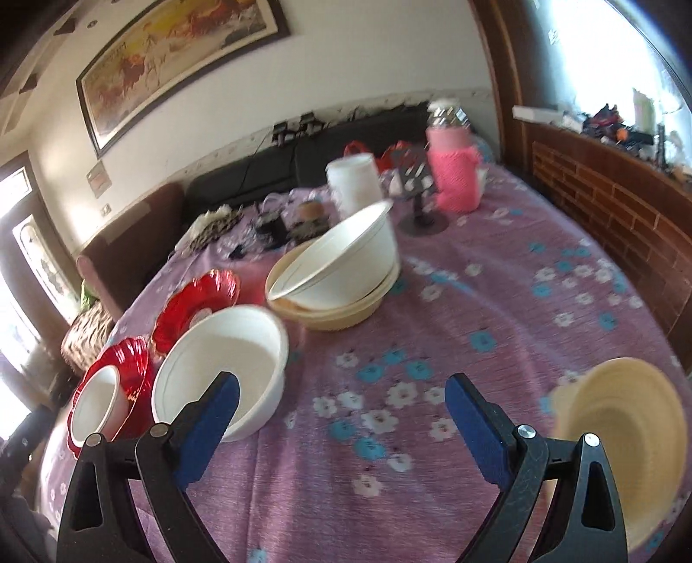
Where along the depth axis is the pink bottle, counting from the camera? Give it in centimeters. 34.7
Find a white jar. Give the pixel, then the depth in centimeters. <355, 185>, 40.6 cm
Please estimate how far the spot at <476, 220> lies from the spot at <531, 134>. Give it in centimeters. 108.8
Which is farther out, the black stand or the spot at <208, 344>? black stand
Do you have the stacked bowls in sight? (Y/N) Y
Give me the range from the camera to the spot at <173, 270>. Give it in centimeters. 55.2
